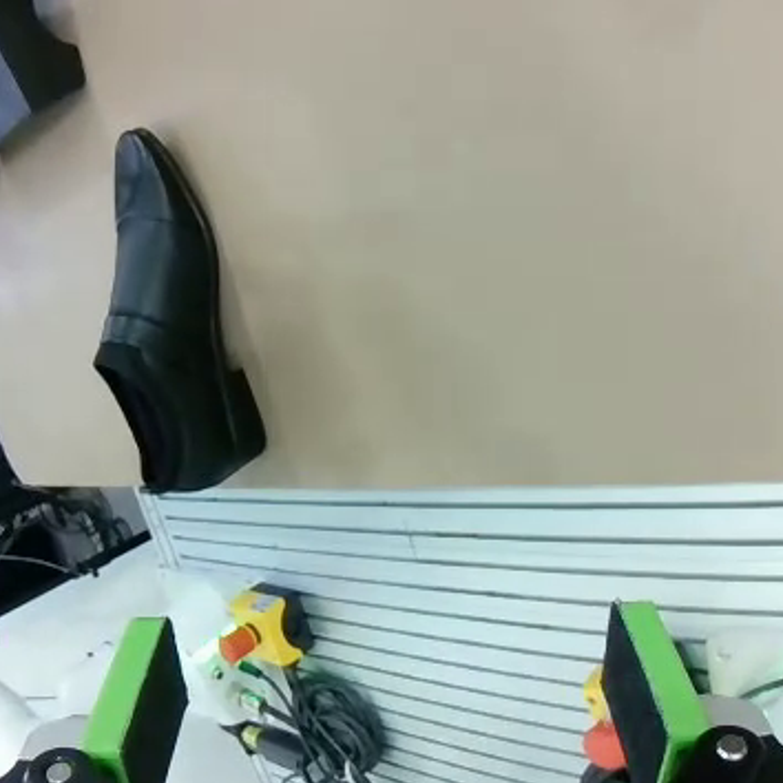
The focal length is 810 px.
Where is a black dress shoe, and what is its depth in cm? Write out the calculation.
Position in the image: (191, 410)
Endpoints: (115, 150), (203, 488)
Apparent size = sqrt((203 - 115)**2 + (488 - 150)**2) = 349 px
True size ~ 26.4 cm
Depth = focal length * true size / apparent size = 810 * 26.4 / 349 = 61.3 cm
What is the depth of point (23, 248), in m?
0.799
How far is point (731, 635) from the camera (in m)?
0.561
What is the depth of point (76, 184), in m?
0.681
